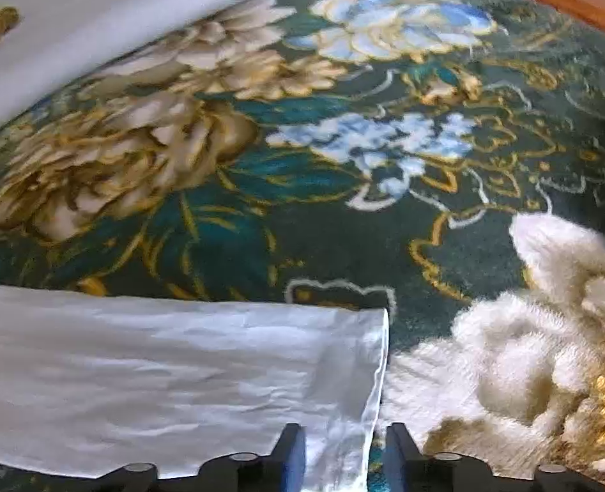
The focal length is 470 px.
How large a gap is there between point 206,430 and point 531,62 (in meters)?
0.38

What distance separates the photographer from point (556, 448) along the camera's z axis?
16.2 centimetres

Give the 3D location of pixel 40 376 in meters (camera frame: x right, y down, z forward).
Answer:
(-0.136, 0.060, 0.214)

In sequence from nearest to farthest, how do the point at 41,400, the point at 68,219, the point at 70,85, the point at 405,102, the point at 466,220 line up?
1. the point at 41,400
2. the point at 466,220
3. the point at 68,219
4. the point at 405,102
5. the point at 70,85

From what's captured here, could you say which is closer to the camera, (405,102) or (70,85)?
(405,102)

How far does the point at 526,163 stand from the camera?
272mm

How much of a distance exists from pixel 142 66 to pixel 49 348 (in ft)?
1.09

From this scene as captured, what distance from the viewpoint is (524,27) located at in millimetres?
415

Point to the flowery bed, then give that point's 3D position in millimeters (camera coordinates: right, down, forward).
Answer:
[199, 191], at (-64, -35, 294)

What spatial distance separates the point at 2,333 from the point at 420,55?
0.37 meters

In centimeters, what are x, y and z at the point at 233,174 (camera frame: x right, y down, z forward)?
(-4.3, -4.5, 29.9)

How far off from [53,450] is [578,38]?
1.782ft

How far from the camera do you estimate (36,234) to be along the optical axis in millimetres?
299

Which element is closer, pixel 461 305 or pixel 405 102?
pixel 461 305

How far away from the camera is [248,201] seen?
280 millimetres

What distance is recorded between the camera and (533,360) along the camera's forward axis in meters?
0.19

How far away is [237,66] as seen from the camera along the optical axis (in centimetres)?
40.8

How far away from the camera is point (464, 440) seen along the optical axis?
0.561ft
